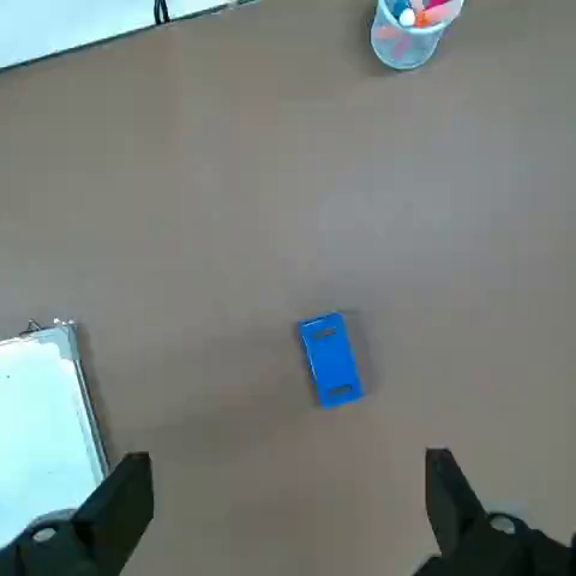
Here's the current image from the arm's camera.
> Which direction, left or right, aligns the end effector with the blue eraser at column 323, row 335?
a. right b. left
a. right
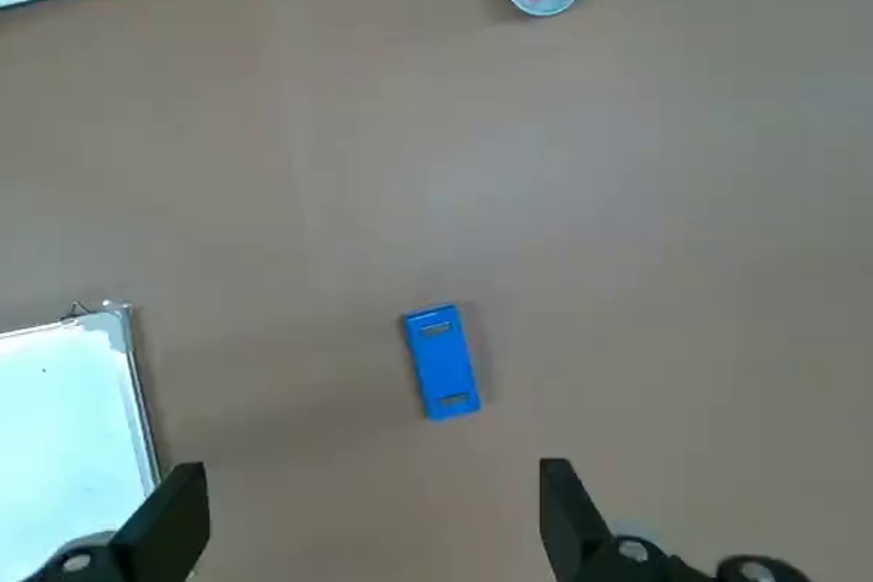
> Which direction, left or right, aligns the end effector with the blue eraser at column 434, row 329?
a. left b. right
b. right
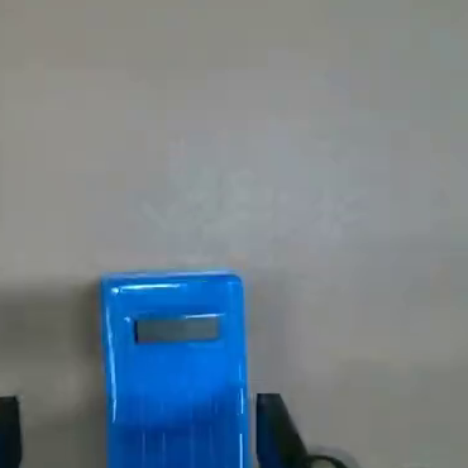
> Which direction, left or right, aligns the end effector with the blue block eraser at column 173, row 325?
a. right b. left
a. right
